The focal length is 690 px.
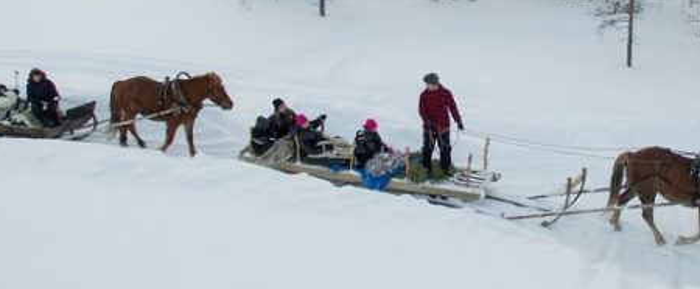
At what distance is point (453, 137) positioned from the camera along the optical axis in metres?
13.7

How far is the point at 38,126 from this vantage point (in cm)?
1174

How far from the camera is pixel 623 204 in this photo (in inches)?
383

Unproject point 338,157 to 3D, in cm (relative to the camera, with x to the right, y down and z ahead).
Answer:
(-18, 20, 1047)

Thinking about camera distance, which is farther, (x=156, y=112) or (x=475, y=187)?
(x=156, y=112)

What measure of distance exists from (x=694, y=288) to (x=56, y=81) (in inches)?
549

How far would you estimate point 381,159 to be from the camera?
33.3 feet

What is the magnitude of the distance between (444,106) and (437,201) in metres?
1.37

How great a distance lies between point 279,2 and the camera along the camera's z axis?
2440 centimetres

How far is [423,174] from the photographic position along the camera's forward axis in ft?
32.6

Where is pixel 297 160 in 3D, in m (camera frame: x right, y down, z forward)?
(-0.80, 0.25, 10.59)

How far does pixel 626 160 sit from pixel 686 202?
887 mm

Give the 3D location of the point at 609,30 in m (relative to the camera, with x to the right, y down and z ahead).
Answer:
(9.51, -4.22, 25.87)

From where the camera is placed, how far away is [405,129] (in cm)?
1413

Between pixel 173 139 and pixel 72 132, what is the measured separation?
5.81ft

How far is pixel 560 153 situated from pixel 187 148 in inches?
278

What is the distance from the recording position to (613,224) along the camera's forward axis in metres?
9.23

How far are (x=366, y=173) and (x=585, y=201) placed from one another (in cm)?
343

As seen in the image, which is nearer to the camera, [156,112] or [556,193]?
[556,193]

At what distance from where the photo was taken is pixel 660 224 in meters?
9.81
